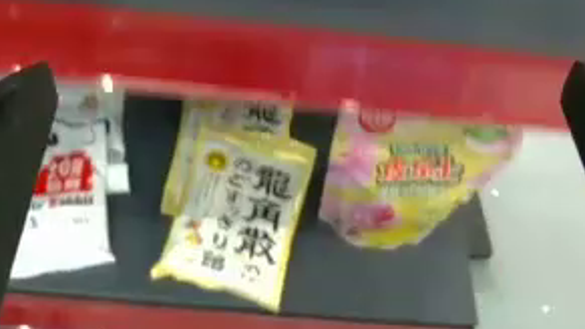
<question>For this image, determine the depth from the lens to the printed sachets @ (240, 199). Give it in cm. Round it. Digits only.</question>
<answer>72</answer>
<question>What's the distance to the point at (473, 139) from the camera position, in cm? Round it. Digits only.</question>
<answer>61</answer>
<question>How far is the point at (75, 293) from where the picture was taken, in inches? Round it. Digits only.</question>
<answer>26</answer>
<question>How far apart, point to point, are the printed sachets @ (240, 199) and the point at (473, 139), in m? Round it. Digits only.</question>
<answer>0.25</answer>
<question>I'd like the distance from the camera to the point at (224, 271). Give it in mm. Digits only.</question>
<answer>678</answer>
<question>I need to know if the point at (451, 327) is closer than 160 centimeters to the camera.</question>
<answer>Yep</answer>
